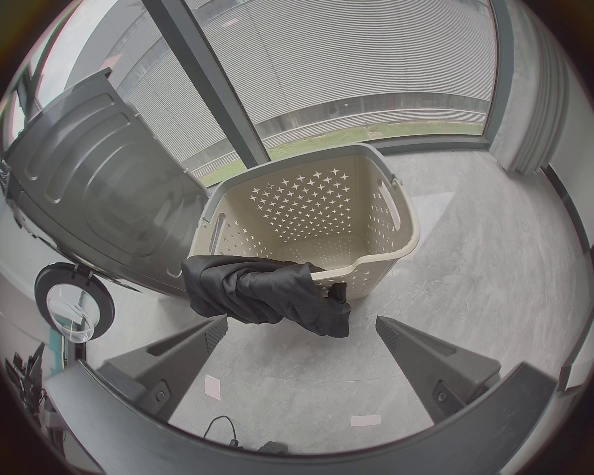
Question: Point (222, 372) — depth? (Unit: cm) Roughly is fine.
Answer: approx. 45 centimetres

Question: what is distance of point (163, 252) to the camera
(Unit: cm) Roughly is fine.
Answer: approx. 37 centimetres

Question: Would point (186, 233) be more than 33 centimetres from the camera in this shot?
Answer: yes

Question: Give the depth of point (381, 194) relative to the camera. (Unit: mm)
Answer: approx. 286 millimetres

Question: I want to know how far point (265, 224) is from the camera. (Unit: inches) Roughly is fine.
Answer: approx. 20 inches

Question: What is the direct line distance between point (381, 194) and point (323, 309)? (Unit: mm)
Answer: approx. 241 millimetres

